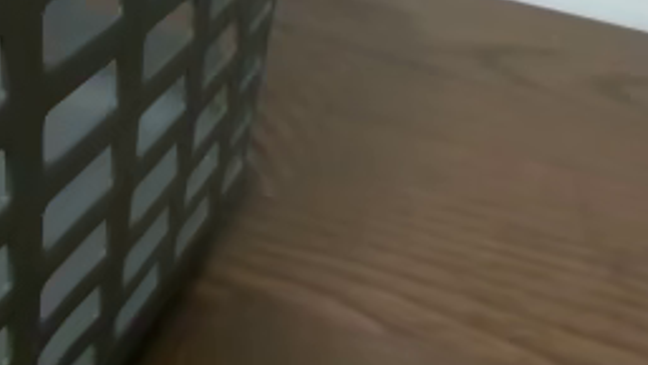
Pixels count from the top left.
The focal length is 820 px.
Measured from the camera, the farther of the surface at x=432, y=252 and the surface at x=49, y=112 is the surface at x=432, y=252.
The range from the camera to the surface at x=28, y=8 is 0.14 m.
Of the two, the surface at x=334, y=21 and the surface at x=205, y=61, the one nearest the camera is the surface at x=205, y=61.
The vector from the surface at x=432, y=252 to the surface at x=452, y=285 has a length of 0.02 m.
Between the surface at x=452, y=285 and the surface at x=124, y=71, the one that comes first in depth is the surface at x=124, y=71.
